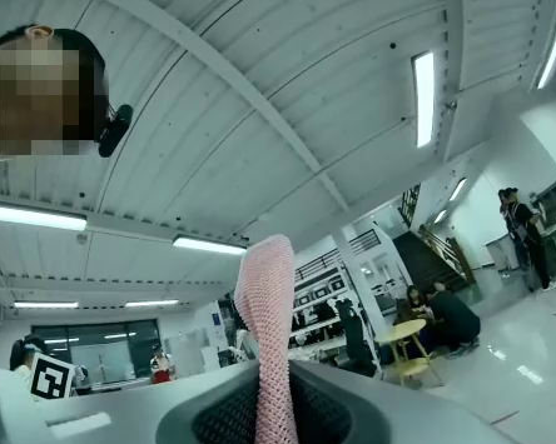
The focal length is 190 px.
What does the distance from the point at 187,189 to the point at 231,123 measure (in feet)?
2.88

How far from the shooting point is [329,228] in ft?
12.07

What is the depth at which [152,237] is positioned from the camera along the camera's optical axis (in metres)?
2.08

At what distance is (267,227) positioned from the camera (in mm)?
3327

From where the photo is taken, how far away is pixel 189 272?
12.145 ft

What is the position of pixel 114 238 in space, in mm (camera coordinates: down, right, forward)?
(111, -2176, 2078)

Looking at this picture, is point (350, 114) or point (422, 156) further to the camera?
point (422, 156)

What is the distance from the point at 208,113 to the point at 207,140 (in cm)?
26.8

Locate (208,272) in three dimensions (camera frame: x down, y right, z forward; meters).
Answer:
(1.086, -1.577, 4.003)

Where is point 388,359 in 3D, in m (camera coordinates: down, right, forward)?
(2.083, 1.792, 2.208)

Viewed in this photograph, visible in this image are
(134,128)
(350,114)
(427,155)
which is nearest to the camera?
(134,128)

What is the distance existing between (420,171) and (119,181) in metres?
4.32

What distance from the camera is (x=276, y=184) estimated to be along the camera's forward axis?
2.53 meters

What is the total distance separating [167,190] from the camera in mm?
1943

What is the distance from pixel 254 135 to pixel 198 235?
1.75 metres

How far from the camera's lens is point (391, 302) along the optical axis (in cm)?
295.8

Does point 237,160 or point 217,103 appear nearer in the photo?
point 217,103

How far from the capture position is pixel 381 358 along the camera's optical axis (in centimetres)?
229.8

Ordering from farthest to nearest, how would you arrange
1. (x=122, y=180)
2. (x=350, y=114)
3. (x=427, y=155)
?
(x=427, y=155) > (x=350, y=114) > (x=122, y=180)

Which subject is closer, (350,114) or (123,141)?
(123,141)

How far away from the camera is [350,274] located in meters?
3.21

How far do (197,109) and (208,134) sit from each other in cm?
25.8

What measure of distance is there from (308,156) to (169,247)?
2395mm
